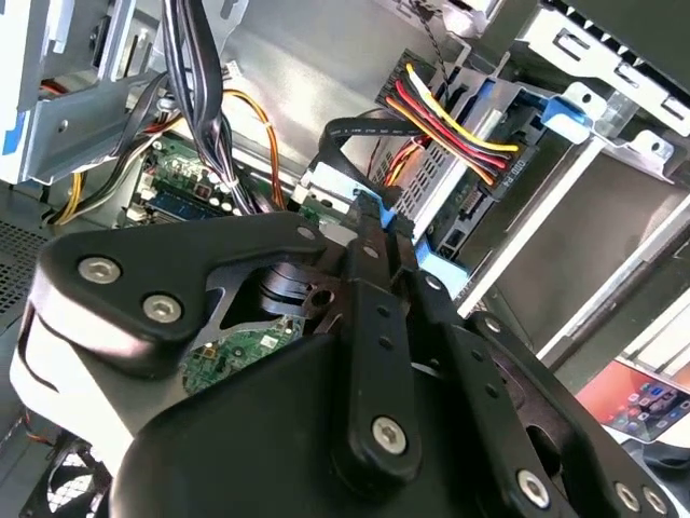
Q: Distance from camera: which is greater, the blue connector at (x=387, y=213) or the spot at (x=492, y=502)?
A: the blue connector at (x=387, y=213)
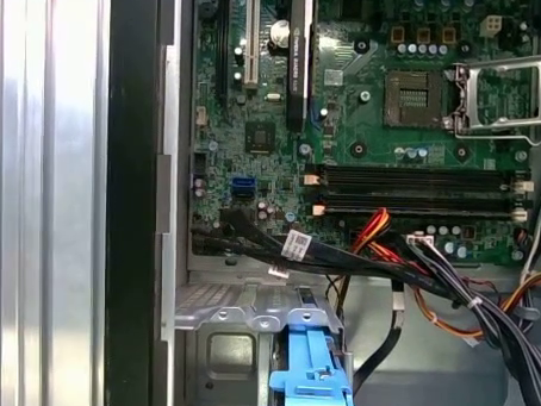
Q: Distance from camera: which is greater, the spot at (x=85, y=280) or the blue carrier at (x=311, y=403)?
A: the spot at (x=85, y=280)
